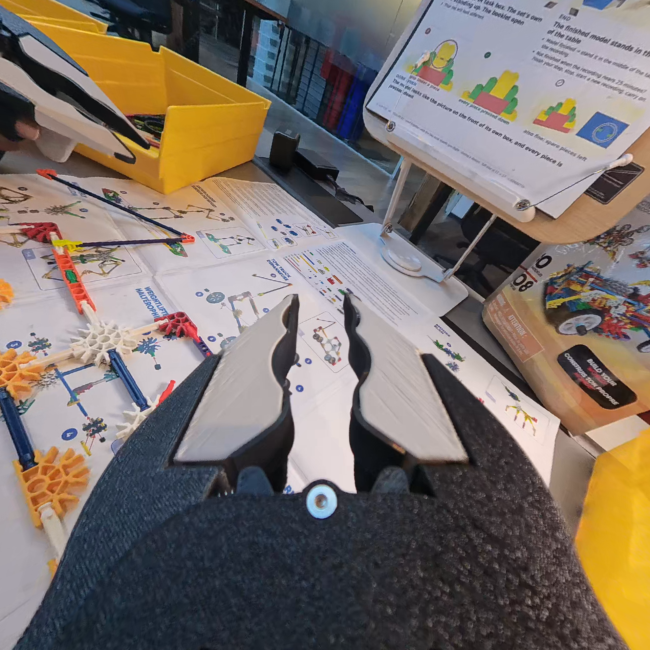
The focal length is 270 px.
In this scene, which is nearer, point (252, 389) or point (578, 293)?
point (252, 389)

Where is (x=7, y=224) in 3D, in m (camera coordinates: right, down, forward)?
(-0.280, -0.088, 0.240)

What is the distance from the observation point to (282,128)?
0.561m

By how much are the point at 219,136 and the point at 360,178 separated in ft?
10.596

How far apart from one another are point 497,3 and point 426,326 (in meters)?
0.367

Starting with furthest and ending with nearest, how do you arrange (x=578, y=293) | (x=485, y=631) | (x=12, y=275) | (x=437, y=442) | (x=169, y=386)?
(x=578, y=293)
(x=12, y=275)
(x=169, y=386)
(x=437, y=442)
(x=485, y=631)

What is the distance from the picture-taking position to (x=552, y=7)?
28.1 cm

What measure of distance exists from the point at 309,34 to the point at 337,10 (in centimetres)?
52.1

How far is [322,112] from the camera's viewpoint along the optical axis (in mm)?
4357

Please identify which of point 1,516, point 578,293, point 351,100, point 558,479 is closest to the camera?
point 1,516

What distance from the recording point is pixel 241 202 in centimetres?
40.6

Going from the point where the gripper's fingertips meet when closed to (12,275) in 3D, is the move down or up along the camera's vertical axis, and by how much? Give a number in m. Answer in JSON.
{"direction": "up", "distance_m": 0.024}

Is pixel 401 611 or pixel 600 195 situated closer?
pixel 401 611

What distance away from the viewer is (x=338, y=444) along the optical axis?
211mm

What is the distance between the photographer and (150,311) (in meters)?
0.233

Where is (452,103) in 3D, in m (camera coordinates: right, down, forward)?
(0.153, -0.267, 0.328)

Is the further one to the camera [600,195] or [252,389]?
[600,195]

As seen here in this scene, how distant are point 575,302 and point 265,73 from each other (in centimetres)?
615.7

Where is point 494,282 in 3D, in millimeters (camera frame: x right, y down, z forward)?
(1503, -379, 2414)

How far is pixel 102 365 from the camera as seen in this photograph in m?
0.191

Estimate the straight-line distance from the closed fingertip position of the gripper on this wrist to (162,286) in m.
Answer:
0.184

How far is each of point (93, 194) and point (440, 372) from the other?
0.374 metres

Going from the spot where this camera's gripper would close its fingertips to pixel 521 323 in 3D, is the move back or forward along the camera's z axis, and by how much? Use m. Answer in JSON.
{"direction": "forward", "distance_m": 0.218}

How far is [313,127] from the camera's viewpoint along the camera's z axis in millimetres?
4157

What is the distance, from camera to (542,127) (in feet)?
0.946

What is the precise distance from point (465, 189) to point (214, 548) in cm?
39.5

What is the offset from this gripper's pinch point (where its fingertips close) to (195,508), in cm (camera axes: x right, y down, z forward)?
(-2.4, 4.8, -10.2)
